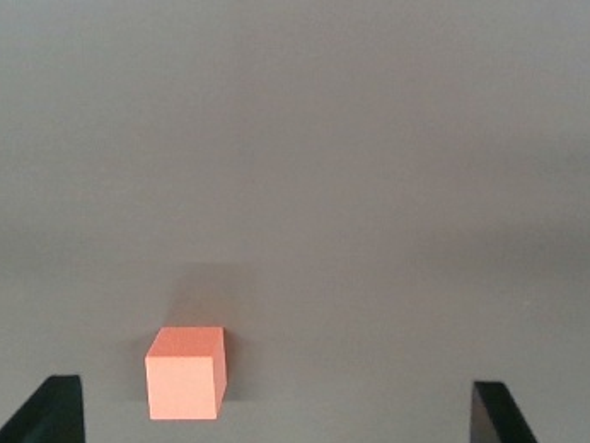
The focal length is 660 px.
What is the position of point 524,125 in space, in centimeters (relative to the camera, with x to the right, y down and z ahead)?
(20.6, -8.7, 57.9)

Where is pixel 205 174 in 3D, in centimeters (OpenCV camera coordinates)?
(-8.1, -4.4, 60.8)

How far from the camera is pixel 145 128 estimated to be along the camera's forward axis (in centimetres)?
59.6

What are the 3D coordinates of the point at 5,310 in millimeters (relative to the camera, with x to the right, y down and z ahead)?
(-279, 85, 662)

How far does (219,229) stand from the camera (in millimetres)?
624

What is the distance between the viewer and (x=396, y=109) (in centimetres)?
58.0

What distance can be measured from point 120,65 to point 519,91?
354mm

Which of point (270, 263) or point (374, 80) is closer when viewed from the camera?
point (374, 80)

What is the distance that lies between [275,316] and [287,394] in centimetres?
8.6

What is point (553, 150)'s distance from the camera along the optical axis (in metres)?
0.586

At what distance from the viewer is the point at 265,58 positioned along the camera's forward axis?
1.873 feet

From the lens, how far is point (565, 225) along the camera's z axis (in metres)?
0.608

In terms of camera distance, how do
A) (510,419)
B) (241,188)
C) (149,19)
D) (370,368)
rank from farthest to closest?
(370,368) → (241,188) → (149,19) → (510,419)

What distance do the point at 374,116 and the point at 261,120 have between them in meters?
0.101

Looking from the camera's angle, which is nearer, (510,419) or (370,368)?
(510,419)

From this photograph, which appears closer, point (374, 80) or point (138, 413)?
point (374, 80)

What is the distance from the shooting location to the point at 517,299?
24.95 inches

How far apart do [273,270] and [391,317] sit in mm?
123

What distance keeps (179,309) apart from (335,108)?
24.6cm

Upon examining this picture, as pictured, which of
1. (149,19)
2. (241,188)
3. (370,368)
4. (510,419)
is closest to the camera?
(510,419)

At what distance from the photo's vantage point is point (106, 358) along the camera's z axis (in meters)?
0.674

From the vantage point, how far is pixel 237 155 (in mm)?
601

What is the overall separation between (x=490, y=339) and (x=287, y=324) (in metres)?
0.198
